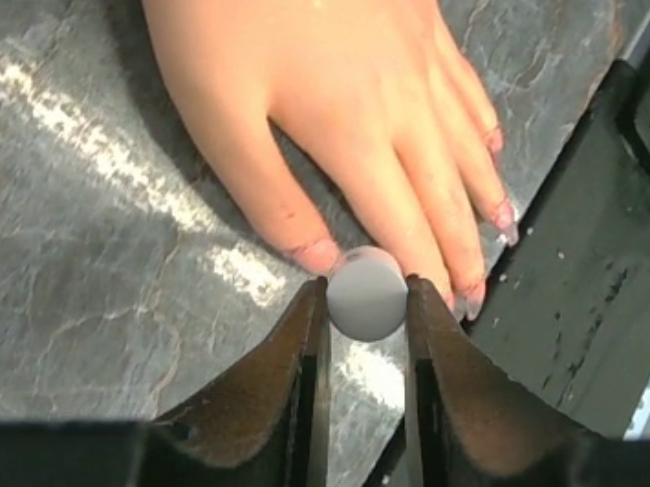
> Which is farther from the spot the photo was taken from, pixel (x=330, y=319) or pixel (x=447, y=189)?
Pixel (x=447, y=189).
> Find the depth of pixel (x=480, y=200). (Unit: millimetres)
Roughly 246 mm.
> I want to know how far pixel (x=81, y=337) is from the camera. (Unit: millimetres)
Roughly 188 mm.
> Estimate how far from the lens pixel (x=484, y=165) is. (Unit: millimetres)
Roughly 239 mm.
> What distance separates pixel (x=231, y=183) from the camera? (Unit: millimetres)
Roughly 193 mm.
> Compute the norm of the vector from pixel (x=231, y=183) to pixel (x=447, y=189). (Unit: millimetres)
Roughly 67 mm.
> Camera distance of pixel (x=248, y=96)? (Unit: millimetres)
Roughly 177 mm.
